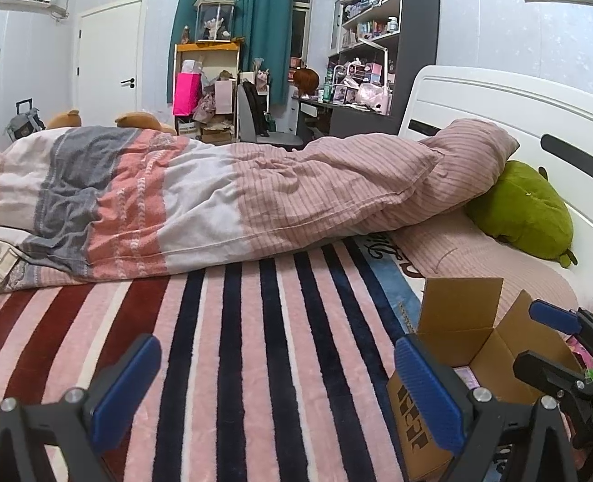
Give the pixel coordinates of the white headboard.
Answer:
(507, 106)

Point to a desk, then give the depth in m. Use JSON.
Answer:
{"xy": [359, 123], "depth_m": 1.395}

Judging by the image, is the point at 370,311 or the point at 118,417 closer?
the point at 118,417

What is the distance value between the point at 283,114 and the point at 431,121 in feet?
6.251

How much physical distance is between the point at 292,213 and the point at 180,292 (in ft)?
0.822

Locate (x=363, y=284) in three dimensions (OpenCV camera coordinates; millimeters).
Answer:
(134, 85, 540)

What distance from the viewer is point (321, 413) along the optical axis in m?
0.298

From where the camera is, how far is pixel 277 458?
0.788ft

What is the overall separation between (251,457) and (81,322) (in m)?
0.339

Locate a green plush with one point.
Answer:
(520, 211)

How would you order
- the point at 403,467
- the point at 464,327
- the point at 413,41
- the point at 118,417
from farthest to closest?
the point at 413,41 → the point at 464,327 → the point at 403,467 → the point at 118,417

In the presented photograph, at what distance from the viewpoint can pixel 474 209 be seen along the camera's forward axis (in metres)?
0.658

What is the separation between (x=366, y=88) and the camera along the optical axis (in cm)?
152.1

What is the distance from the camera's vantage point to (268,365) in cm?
35.5

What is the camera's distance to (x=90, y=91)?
7.141ft

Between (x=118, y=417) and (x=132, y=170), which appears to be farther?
(x=132, y=170)

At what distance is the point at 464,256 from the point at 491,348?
276 millimetres

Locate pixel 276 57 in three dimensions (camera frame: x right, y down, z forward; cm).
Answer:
(-16.3, -182.4, 234.1)

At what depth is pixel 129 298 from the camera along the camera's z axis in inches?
16.39

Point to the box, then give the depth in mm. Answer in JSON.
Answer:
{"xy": [459, 315], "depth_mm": 294}

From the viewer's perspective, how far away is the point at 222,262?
0.505 meters

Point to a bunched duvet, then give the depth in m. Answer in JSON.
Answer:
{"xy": [234, 193], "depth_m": 0.530}
